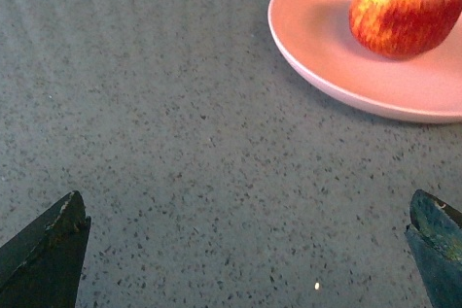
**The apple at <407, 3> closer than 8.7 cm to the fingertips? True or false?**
False.

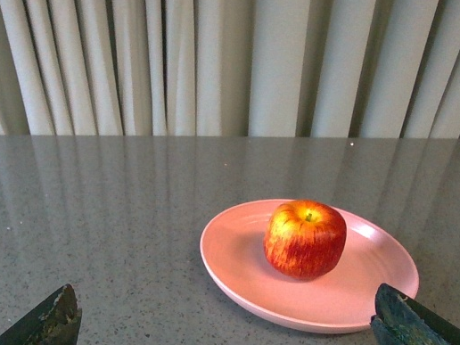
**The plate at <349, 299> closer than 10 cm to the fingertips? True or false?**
False.

